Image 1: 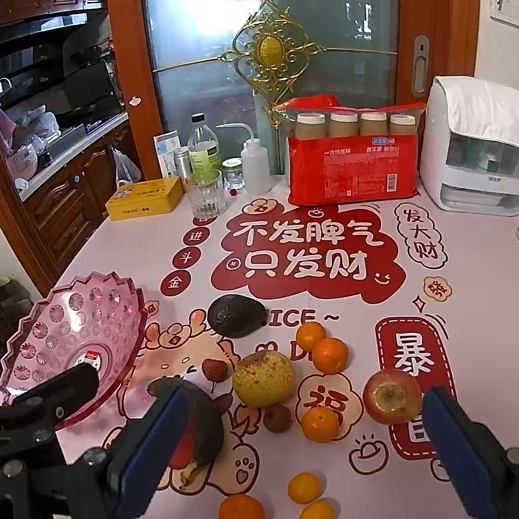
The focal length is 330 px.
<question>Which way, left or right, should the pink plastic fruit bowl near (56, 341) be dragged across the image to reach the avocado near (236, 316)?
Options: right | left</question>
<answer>right</answer>
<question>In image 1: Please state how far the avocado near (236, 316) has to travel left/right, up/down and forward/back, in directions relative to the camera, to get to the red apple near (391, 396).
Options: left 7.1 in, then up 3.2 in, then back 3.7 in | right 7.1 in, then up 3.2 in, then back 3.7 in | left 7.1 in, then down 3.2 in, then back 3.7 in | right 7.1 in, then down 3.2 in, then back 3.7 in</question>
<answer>right 7.1 in, then down 3.2 in, then back 3.7 in</answer>
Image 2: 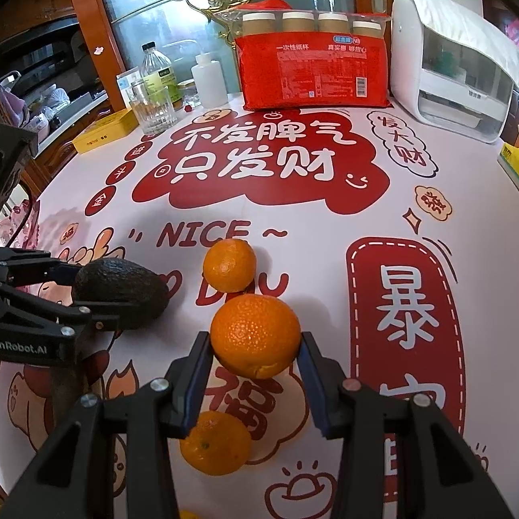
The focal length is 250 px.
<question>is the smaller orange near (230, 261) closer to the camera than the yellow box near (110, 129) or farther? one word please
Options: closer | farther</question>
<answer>closer</answer>
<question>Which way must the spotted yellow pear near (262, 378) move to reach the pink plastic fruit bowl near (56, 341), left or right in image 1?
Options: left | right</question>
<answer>left</answer>
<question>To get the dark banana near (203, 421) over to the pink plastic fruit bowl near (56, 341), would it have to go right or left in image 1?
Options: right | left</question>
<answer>left</answer>
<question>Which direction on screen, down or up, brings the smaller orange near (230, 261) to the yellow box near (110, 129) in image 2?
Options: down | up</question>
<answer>up</answer>
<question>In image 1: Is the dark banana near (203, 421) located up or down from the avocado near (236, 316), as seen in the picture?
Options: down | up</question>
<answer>down</answer>
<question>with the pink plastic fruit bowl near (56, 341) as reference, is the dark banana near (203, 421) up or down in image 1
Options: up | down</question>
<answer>down</answer>
